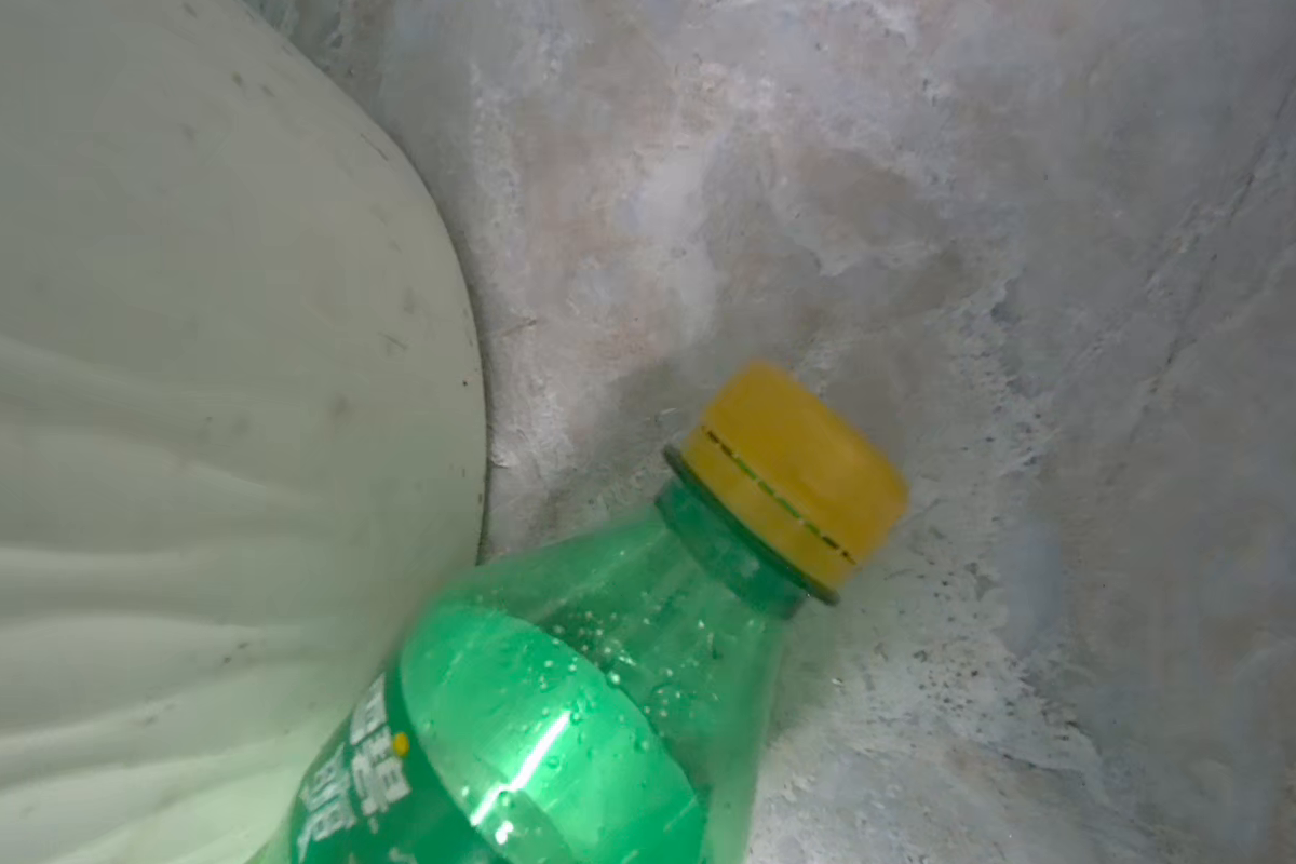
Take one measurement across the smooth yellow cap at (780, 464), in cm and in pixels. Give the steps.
Real size ~ 2.9 cm
Opposite edges: (711, 403), (877, 550)
Size in pixels = sqrt((877 - 711)**2 + (550 - 403)**2) = 222 px
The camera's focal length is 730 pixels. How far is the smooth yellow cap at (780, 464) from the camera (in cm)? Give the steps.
Depth = focal length * real size / size in pixels = 730 * 2.9 / 222 = 9.5 cm
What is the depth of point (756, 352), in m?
0.139
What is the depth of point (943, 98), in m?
0.128
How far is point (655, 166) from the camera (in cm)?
15.1
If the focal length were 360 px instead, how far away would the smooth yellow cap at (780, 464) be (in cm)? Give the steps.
Depth = focal length * real size / size in pixels = 360 * 2.9 / 222 = 4.7 cm
